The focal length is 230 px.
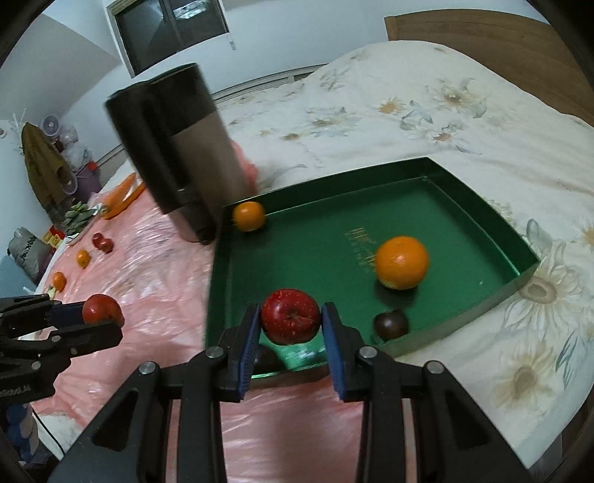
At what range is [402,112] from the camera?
17.26 inches

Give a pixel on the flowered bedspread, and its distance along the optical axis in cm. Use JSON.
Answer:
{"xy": [445, 119], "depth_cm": 37.2}

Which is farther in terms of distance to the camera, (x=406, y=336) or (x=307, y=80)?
(x=307, y=80)

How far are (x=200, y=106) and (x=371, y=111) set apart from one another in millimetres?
462

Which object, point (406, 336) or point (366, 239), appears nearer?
point (406, 336)

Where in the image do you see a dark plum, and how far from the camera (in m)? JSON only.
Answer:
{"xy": [390, 325], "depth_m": 0.134}

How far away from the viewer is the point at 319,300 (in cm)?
19.0

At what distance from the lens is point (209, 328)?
162mm

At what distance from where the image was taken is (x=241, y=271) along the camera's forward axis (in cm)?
23.6

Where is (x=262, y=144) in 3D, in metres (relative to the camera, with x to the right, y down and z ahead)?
(-0.065, -0.239, 0.481)

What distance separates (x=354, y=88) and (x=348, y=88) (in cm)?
3.6

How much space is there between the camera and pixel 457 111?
361 mm

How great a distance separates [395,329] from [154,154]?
0.808 feet

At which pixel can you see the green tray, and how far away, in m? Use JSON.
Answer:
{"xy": [482, 207], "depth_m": 0.185}

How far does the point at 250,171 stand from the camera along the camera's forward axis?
1.236 feet

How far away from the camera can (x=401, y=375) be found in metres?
0.067

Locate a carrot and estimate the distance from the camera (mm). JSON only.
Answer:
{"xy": [123, 195], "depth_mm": 515}

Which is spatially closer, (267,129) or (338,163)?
(338,163)

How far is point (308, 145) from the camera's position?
1.350ft

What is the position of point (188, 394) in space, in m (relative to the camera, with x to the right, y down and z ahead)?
(-0.031, 0.045, 0.055)

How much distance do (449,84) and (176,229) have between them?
0.743 m
